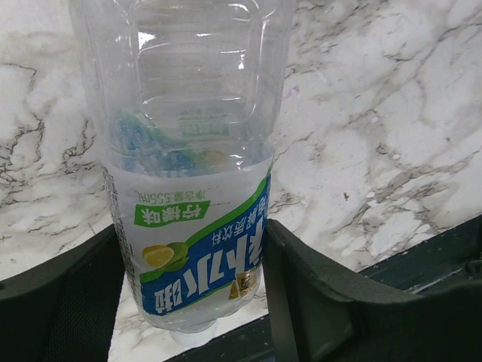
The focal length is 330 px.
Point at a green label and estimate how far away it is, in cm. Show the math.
Location: (153, 216)
Edge pixels: (135, 216), (205, 212)
Apparent size = √((205 − 135)² + (216 − 212)²) = 70 px
True size ≈ 2.4 cm
Depth = focal length × true size ÷ apparent size = 330 × 2.4 ÷ 70 = 11.3 cm
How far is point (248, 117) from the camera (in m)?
0.215
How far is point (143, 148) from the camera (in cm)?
10.7
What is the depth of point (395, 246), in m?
0.321
